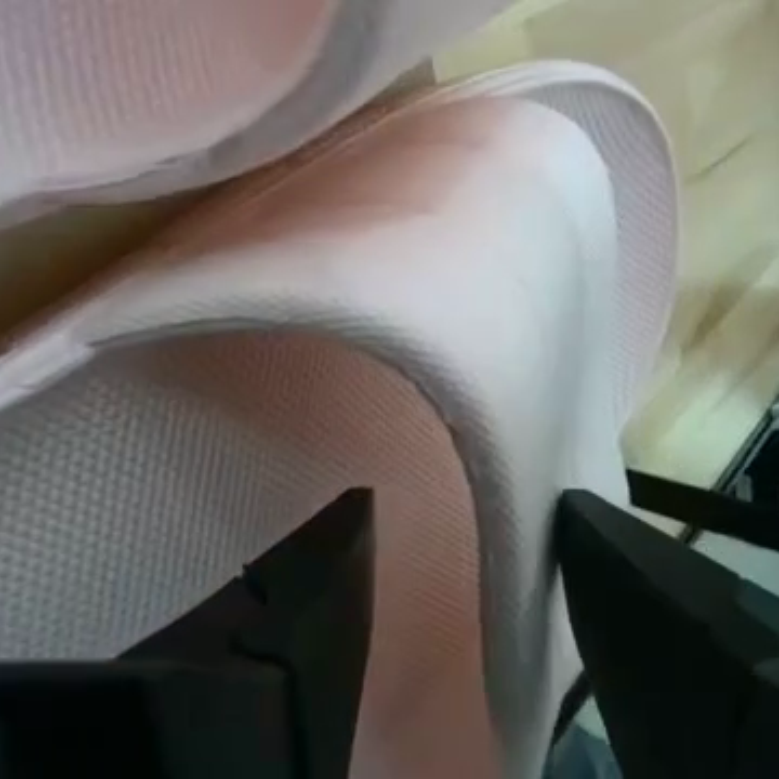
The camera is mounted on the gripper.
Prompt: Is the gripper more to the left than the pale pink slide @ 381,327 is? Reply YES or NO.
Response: NO.

